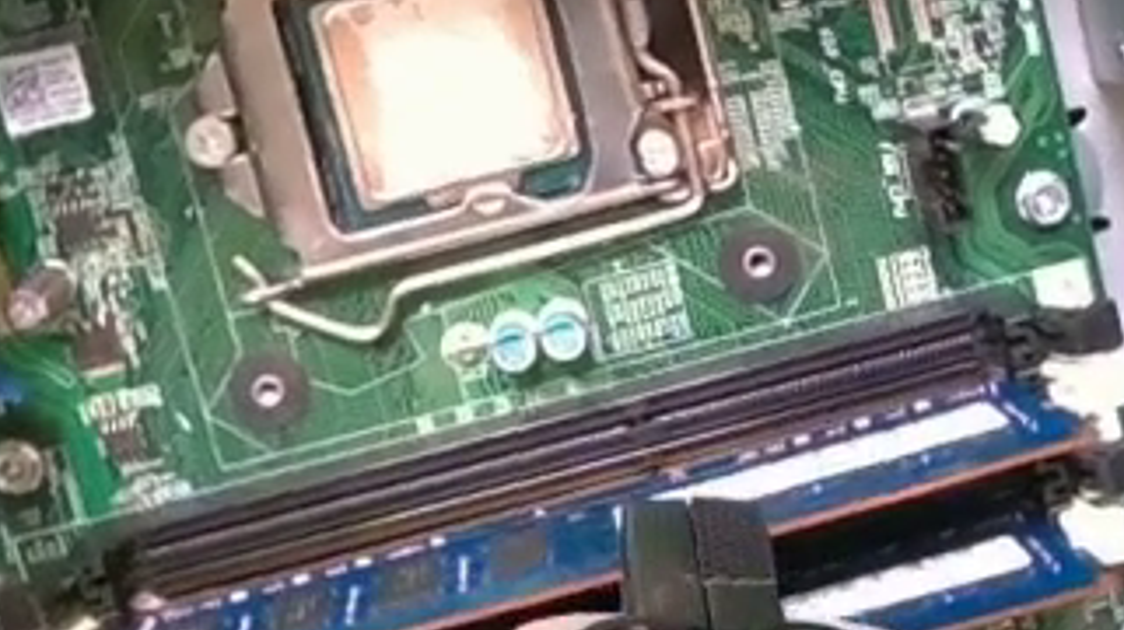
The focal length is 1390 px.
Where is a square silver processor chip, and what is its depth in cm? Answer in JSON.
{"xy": [446, 85], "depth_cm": 19.6}
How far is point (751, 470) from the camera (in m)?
0.188
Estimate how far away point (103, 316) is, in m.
0.202
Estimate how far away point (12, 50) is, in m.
0.198
